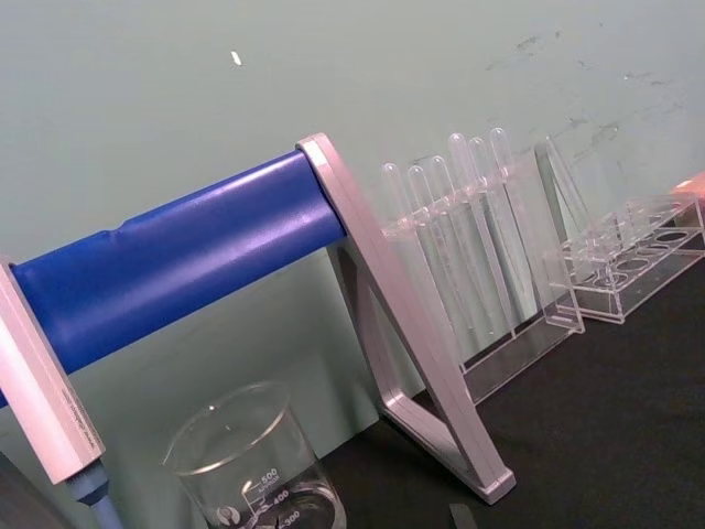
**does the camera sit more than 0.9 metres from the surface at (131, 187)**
No

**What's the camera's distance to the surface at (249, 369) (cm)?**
44.8 centimetres

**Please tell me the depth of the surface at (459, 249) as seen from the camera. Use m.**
0.468 metres

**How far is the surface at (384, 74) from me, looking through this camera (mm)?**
479 millimetres

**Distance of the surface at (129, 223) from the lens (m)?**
0.262 metres

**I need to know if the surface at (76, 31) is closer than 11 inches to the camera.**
No

